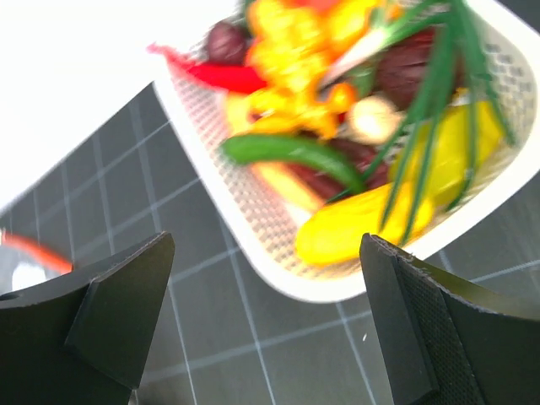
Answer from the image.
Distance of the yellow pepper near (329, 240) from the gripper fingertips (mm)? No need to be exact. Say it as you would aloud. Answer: One hundred fifteen millimetres.
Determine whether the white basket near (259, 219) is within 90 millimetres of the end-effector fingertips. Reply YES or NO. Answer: NO.
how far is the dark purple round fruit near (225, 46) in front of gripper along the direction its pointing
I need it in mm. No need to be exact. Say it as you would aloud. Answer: Two hundred seventy-six millimetres.
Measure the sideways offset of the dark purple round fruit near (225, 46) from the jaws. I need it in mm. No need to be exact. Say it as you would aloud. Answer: Left: forty-eight millimetres.
